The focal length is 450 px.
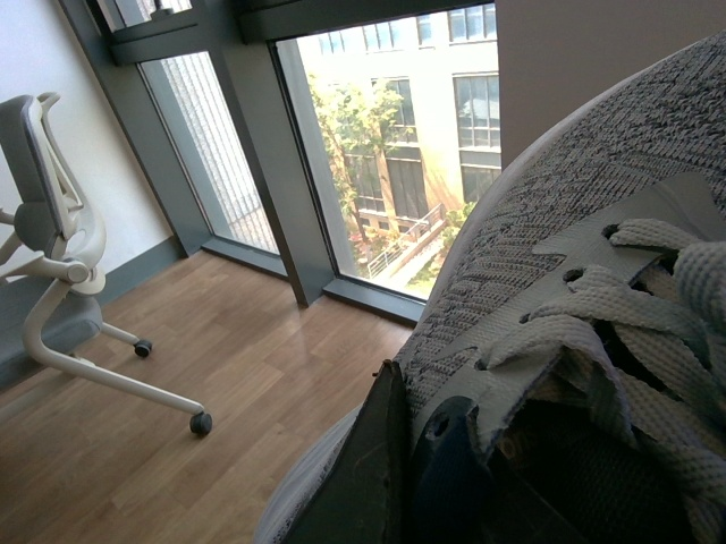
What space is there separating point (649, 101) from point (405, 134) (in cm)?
113.6

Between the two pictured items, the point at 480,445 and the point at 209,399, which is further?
the point at 209,399

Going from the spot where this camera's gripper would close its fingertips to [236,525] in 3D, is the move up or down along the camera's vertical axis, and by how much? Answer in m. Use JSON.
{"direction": "down", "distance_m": 0.491}

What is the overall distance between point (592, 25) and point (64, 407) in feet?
5.181

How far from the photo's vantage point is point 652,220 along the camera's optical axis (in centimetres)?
8.6

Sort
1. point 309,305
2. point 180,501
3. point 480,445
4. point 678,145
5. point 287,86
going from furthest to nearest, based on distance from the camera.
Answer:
1. point 309,305
2. point 287,86
3. point 180,501
4. point 678,145
5. point 480,445

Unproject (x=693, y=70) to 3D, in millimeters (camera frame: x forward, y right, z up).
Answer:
(110, 81, 51)

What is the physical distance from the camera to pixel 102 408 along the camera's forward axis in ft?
4.297

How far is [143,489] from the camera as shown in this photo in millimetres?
1050

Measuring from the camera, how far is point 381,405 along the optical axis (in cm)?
8.3

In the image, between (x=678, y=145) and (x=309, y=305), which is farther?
(x=309, y=305)

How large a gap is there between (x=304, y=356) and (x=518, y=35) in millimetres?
1049

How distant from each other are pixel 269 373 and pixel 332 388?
21.2cm

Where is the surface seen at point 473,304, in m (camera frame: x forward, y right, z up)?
(0.097, 0.024, -0.006)

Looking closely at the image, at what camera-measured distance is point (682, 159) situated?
0.320 ft

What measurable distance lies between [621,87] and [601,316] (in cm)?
7.9

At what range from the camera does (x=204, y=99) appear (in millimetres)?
1650

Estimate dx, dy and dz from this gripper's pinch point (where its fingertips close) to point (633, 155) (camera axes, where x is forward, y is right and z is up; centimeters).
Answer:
(0.2, 5.3, 5.0)

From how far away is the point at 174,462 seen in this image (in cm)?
109.3

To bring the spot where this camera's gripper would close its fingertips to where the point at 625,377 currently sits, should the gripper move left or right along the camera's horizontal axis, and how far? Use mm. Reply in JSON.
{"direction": "right", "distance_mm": 36}

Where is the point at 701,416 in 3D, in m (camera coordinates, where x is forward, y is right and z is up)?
(0.074, 0.056, -0.023)

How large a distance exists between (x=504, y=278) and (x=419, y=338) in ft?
0.075

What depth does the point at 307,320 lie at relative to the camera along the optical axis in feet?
4.877

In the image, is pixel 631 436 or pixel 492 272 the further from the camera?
pixel 492 272

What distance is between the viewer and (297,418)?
1.136 m

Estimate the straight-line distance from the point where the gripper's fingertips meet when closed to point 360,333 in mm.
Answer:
1280

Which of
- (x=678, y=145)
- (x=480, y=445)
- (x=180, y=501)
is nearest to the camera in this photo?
(x=480, y=445)
